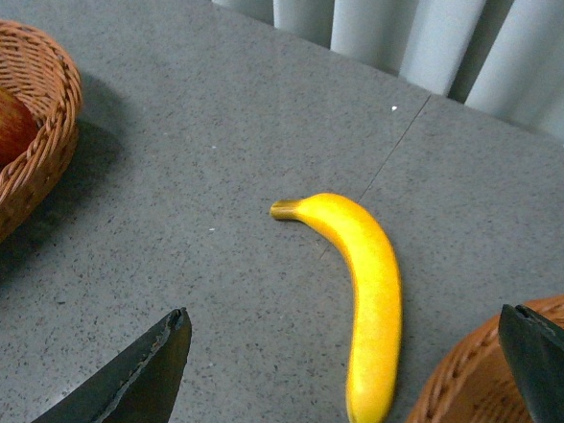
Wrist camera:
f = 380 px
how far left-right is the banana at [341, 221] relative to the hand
Close to 0.023 meters to the right.
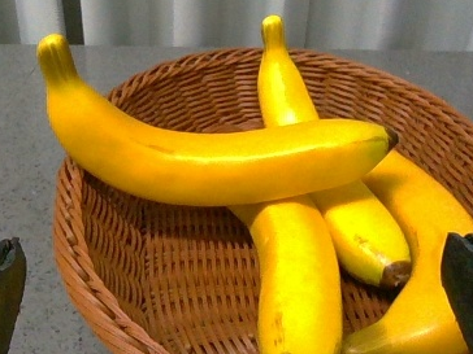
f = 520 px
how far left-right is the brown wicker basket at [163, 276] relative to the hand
Close to 0.016 meters to the left.
